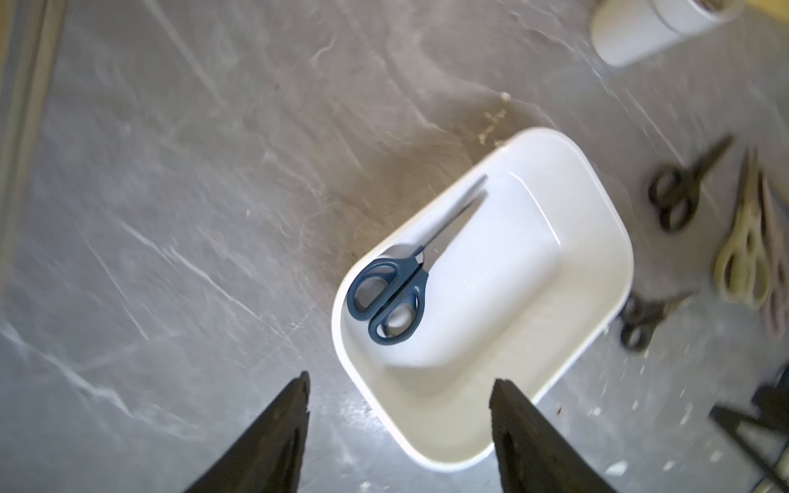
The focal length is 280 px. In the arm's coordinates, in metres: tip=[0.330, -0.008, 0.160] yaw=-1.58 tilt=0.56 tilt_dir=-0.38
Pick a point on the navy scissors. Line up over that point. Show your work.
Navy scissors: pixel (395, 305)
Where the gripper would land: (359, 313)
Error right in the picture ≈ 0.031 m
Error up in the picture ≈ 0.005 m
Picture right, in the arm's axes = (cos(yaw), sin(yaw)) = (cos(-1.58), sin(-1.58)) = (-0.009, -1.000)
Picture up, in the arm's axes = (-sin(yaw), cos(yaw)) = (1.000, -0.009)
Move = error right · picture right + error up · picture up = 0.031 · (-0.009, -1.000) + 0.005 · (1.000, -0.009) = (0.005, -0.031) m
Goal = tip + move = (0.330, -0.008) + (0.005, -0.031) = (0.335, -0.039) m
Distance to move = √(0.005² + (-0.031)²) = 0.031 m
Lined up before moving (within 0.02 m)? 0.031 ≥ 0.02, so no
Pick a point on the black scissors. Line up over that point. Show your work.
Black scissors: pixel (642, 315)
Where the gripper would land: (359, 313)
Error right in the picture ≈ 0.317 m
Error up in the picture ≈ -0.019 m
Picture right, in the arm's axes = (cos(yaw), sin(yaw)) = (cos(-1.58), sin(-1.58)) = (-0.009, -1.000)
Picture up, in the arm's axes = (-sin(yaw), cos(yaw)) = (1.000, -0.009)
Move = error right · picture right + error up · picture up = 0.317 · (-0.009, -1.000) + (-0.019) · (1.000, -0.009) = (-0.022, -0.317) m
Goal = tip + move = (0.330, -0.008) + (-0.022, -0.317) = (0.308, -0.325) m
Distance to move = √((-0.022)² + (-0.317)²) = 0.318 m
Lined up before moving (within 0.02 m)? 0.318 ≥ 0.02, so no
